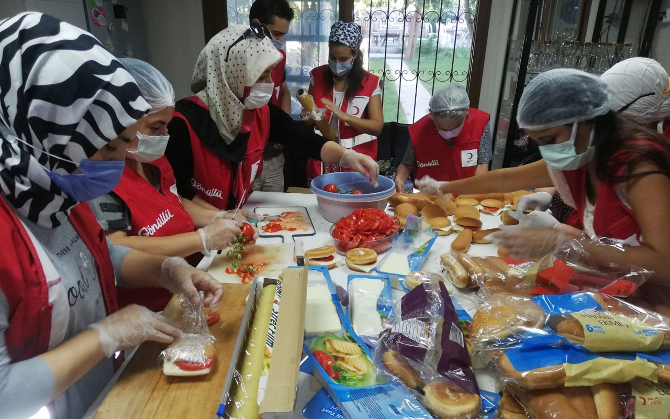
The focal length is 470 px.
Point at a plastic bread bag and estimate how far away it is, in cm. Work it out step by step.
Pixel: (190, 343)
Edges: (183, 375), (201, 291)
Apparent span = √((201 - 183)² + (375 - 291)²) = 86 px
Physical span ≈ 17.6 cm
Distance from the camera = focal length · physical span / apparent span = 470 · 17.6 / 86 = 96.2 cm
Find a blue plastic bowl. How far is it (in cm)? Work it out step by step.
Pixel: (349, 200)
Edges: (316, 196), (394, 190)
Apparent span = √((394 - 316)² + (196 - 190)²) = 78 px
Physical span ≈ 30.1 cm
Distance from the camera = focal length · physical span / apparent span = 470 · 30.1 / 78 = 181.4 cm
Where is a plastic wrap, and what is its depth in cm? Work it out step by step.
Pixel: (431, 354)
Edges: (406, 294), (455, 418)
Apparent span = √((455 - 406)² + (418 - 294)²) = 133 px
Physical span ≈ 26.2 cm
Distance from the camera = focal length · physical span / apparent span = 470 · 26.2 / 133 = 92.6 cm
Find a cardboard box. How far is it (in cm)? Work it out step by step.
Pixel: (280, 346)
Edges: (261, 416), (292, 268)
Apparent span = √((292 - 261)² + (416 - 268)²) = 151 px
Physical span ≈ 29.6 cm
Distance from the camera = focal length · physical span / apparent span = 470 · 29.6 / 151 = 92.1 cm
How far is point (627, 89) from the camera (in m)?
1.61
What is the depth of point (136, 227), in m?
1.35
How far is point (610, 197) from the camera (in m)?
1.33
